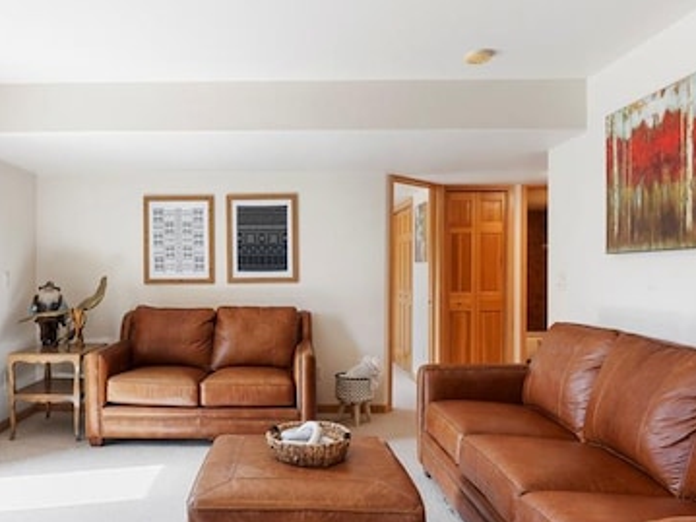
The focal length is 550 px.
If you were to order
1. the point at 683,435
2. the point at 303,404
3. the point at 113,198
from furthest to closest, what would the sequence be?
1. the point at 113,198
2. the point at 303,404
3. the point at 683,435

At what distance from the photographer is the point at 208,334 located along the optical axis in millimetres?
4184

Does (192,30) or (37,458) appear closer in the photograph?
(192,30)

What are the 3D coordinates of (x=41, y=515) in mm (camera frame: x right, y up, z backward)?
(-1517, -1256, -2486)

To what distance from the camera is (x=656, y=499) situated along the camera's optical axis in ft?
6.14

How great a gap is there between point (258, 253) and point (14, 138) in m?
2.04

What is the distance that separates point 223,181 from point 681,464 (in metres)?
3.67

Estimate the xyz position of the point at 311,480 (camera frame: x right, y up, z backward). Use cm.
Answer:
(-14, -77, -189)

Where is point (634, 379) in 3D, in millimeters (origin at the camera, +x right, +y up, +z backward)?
(1114, -475, -2336)

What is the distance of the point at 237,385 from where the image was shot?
3.63 metres

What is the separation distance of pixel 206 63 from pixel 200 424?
2270mm

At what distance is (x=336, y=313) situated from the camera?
470 cm

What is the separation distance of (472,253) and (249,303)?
254cm

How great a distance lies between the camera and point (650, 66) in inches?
120

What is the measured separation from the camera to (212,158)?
13.2ft

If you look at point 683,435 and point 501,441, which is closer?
point 683,435

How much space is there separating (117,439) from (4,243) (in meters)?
1.73

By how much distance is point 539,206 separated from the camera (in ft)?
25.9

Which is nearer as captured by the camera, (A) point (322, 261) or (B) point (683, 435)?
(B) point (683, 435)

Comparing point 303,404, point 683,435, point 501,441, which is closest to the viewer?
point 683,435

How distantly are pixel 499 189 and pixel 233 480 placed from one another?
4.80 m

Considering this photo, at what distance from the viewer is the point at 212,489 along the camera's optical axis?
178 cm

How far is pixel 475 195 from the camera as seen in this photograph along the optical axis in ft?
19.7
